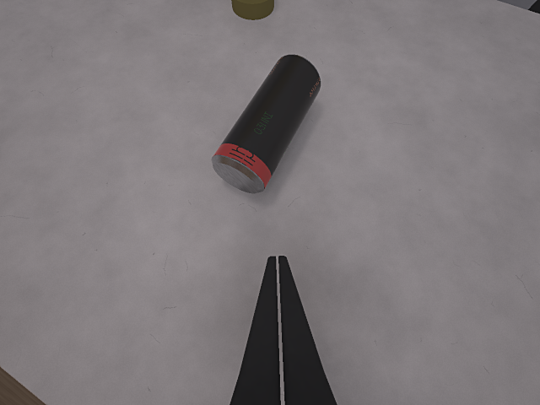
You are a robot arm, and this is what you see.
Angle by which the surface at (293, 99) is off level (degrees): 33 degrees
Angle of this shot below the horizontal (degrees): 70 degrees
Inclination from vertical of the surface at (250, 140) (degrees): 85 degrees
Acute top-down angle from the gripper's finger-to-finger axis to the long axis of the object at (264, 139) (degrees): 61 degrees
